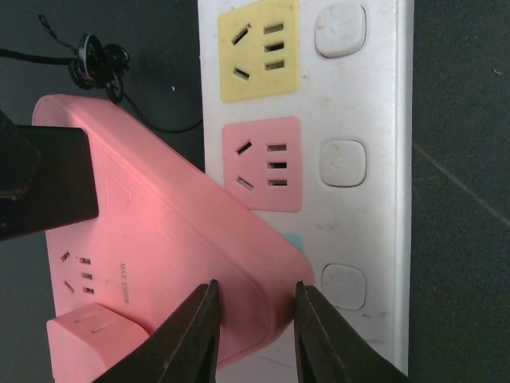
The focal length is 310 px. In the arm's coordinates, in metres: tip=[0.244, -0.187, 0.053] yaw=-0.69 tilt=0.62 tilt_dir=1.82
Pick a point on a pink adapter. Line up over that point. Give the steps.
Pink adapter: pixel (169, 233)
Where the gripper would land: (257, 301)
Offset right in the picture ≈ -0.029 m
Offset up in the picture ≈ 0.019 m
Picture right, in the arm's axes = (cos(yaw), sin(yaw)) = (cos(-0.69), sin(-0.69)) = (0.771, -0.637)
Picture up, in the arm's axes = (-sin(yaw), cos(yaw)) = (0.637, 0.771)
Move = offset right × picture right + offset up × picture up = -0.029 × (0.771, -0.637) + 0.019 × (0.637, 0.771) = (-0.010, 0.033) m
Goal = tip + move = (0.244, -0.187) + (-0.010, 0.033) = (0.234, -0.154) m
Length of the move = √((-0.010)² + 0.033²) = 0.034 m
Lined up before the move (within 0.02 m)? 0.034 ≥ 0.02, so no
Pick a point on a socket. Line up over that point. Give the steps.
Socket: pixel (259, 32)
Where the gripper would land: (257, 301)
Offset right in the picture ≈ -0.010 m
Offset up in the picture ≈ 0.086 m
Picture right, in the arm's axes = (cos(yaw), sin(yaw)) = (cos(-0.69), sin(-0.69)) = (0.771, -0.637)
Picture up, in the arm's axes = (-sin(yaw), cos(yaw)) = (0.637, 0.771)
Move = offset right × picture right + offset up × picture up = -0.010 × (0.771, -0.637) + 0.086 × (0.637, 0.771) = (0.047, 0.073) m
Goal = tip + move = (0.244, -0.187) + (0.047, 0.073) = (0.291, -0.114) m
Length of the move = √(0.047² + 0.073²) = 0.087 m
Lined up before the move (within 0.02 m)? 0.087 ≥ 0.02, so no
